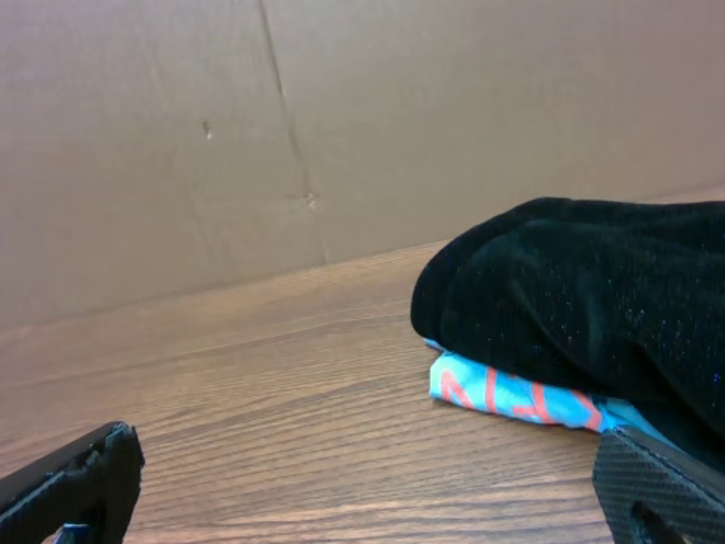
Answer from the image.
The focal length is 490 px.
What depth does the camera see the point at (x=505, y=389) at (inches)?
13.0 in.
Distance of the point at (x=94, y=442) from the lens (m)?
0.082 m.
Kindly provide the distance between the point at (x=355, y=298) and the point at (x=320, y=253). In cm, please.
12.5 cm.
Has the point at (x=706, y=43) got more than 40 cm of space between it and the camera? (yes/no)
Yes.
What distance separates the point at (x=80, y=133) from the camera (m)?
0.597 m.
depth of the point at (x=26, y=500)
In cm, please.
6.5 cm.
